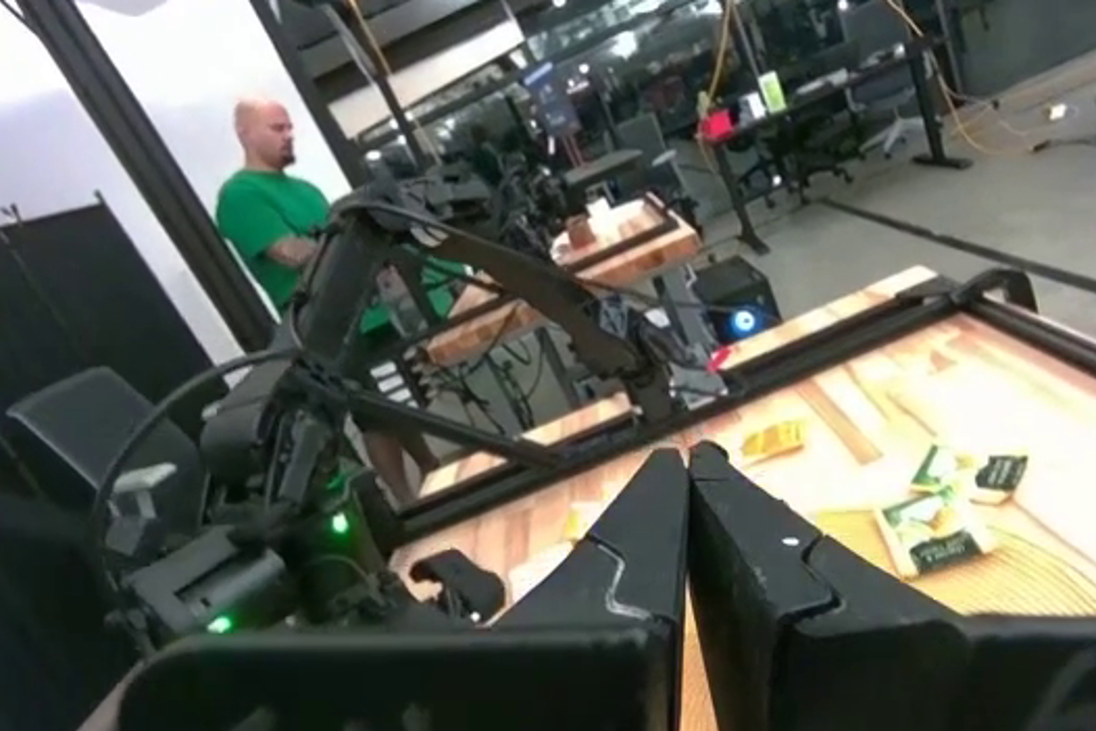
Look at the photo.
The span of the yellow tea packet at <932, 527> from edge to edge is 65 mm.
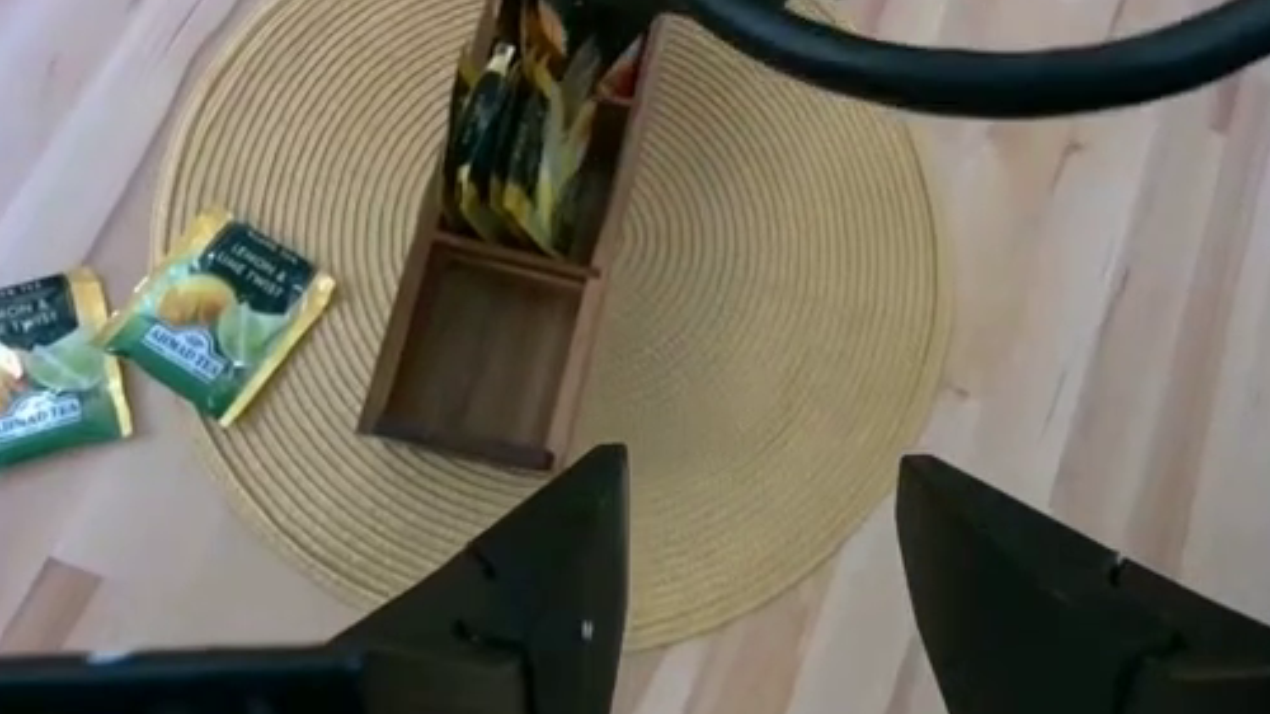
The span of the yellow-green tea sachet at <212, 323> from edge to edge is 65 mm.
